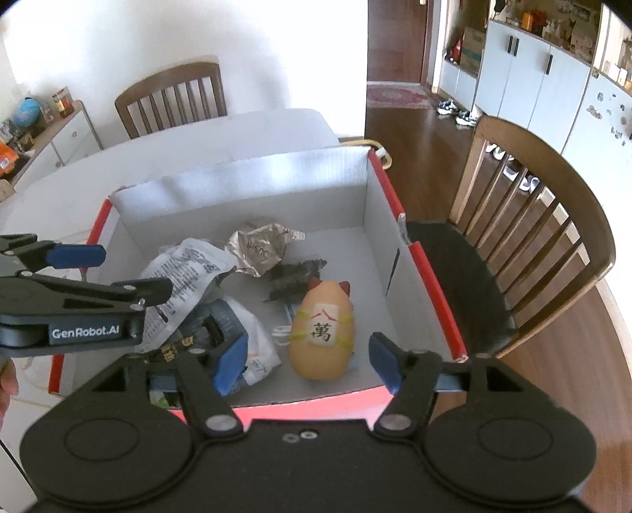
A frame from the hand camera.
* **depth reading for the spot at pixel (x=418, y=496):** 1.4 inches
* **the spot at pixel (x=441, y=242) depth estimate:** 27.2 inches
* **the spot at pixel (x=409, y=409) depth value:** 2.4 inches
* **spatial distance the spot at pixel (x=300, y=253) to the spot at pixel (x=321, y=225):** 1.6 inches
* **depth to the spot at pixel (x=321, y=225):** 12.8 inches
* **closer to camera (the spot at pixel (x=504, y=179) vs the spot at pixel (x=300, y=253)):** the spot at pixel (x=300, y=253)
